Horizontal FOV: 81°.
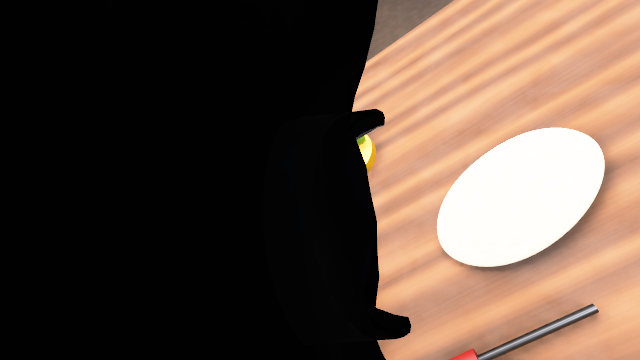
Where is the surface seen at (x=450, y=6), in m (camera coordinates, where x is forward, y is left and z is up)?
(0.682, -0.236, 0.313)

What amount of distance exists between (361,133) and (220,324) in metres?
0.02

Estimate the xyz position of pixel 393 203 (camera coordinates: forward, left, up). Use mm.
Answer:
(515, -100, -32)

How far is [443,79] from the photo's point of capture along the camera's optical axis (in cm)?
59.2

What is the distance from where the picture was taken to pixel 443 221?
45.3cm

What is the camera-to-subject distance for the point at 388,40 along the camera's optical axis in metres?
2.14

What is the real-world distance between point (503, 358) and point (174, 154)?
1.338ft

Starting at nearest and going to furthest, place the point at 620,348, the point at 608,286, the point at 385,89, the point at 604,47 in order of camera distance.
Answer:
1. the point at 620,348
2. the point at 608,286
3. the point at 604,47
4. the point at 385,89

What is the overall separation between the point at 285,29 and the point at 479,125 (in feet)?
1.76

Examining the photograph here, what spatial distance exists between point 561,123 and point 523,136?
0.04 m

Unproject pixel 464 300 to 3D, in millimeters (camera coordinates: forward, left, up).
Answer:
(398, -153, -127)

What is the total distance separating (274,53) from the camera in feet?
0.07

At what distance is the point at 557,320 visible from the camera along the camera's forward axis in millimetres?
335

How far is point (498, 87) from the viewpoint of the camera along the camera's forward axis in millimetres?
526

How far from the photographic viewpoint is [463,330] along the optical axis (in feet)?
1.26

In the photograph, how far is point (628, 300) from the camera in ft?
1.07

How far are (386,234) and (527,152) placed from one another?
193 millimetres

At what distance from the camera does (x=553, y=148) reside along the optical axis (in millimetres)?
419

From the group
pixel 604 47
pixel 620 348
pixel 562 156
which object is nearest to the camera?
pixel 620 348

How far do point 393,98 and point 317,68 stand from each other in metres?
0.63

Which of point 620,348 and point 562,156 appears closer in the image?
point 620,348

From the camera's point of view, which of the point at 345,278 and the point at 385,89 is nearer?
the point at 345,278
